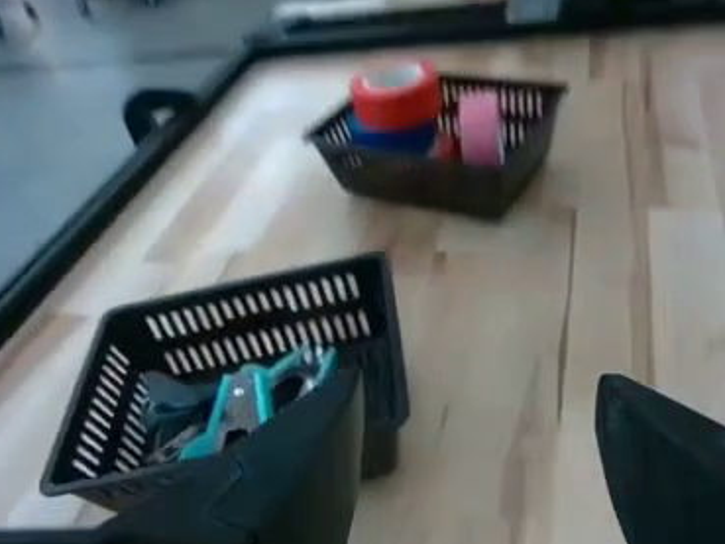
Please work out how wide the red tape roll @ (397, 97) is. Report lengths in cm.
6.2cm
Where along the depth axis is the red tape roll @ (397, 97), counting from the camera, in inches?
17.1in
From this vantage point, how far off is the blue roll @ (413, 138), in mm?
442mm
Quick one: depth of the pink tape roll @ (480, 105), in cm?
41.3cm
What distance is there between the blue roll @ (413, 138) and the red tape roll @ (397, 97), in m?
0.030m
